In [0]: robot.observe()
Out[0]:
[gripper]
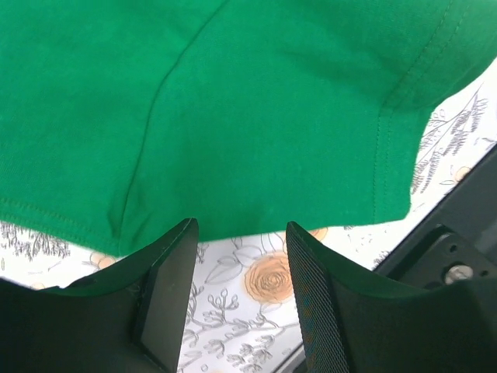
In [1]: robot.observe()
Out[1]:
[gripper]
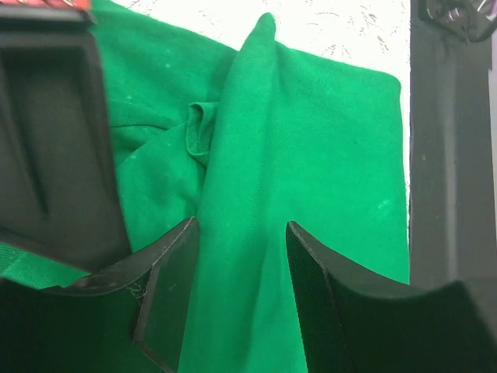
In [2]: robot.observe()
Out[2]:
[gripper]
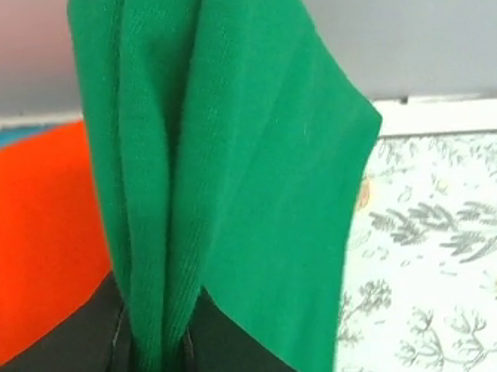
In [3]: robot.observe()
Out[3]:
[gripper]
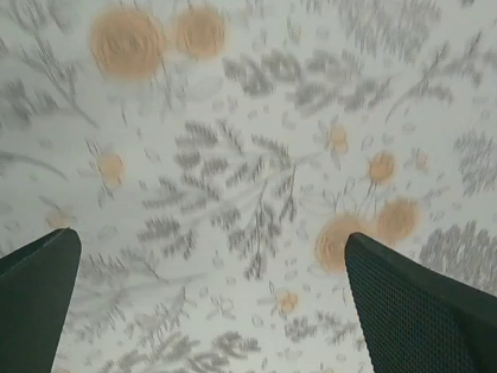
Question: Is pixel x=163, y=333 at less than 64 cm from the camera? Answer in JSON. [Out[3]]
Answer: {"answer": true}

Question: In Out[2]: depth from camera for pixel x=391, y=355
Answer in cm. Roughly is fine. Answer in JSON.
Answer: {"answer_cm": 34}

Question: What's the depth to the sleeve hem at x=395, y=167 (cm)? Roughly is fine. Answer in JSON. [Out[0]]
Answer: {"answer_cm": 18}

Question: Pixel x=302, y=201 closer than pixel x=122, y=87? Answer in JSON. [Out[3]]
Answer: {"answer": false}

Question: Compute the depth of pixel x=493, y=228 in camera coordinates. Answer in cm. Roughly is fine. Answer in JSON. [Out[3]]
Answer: {"answer_cm": 35}

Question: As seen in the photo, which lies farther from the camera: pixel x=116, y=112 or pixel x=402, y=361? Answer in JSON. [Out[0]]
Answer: {"answer": "pixel x=116, y=112"}

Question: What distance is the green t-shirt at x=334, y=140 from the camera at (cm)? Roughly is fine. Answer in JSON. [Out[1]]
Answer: {"answer_cm": 19}

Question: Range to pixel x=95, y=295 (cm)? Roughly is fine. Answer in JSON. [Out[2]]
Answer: {"answer_cm": 11}

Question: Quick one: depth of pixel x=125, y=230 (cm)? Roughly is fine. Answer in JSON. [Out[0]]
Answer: {"answer_cm": 17}

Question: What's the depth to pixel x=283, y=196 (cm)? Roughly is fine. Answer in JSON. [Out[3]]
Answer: {"answer_cm": 29}

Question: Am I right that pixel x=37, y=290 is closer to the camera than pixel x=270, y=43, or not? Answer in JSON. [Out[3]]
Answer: {"answer": true}

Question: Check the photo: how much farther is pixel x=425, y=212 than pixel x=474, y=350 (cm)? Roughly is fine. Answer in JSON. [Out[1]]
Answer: {"answer_cm": 23}

